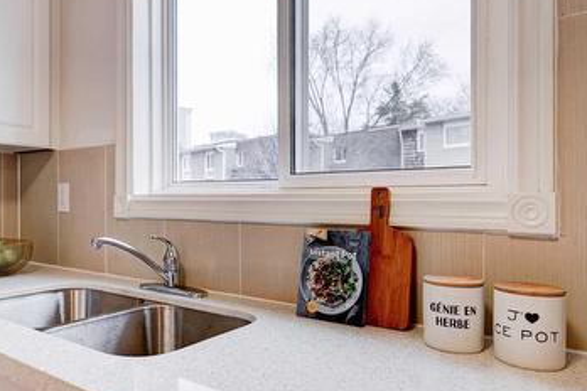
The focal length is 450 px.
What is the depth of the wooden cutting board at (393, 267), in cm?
93.9
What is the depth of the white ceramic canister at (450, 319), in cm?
78.6
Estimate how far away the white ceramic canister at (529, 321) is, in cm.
70.7
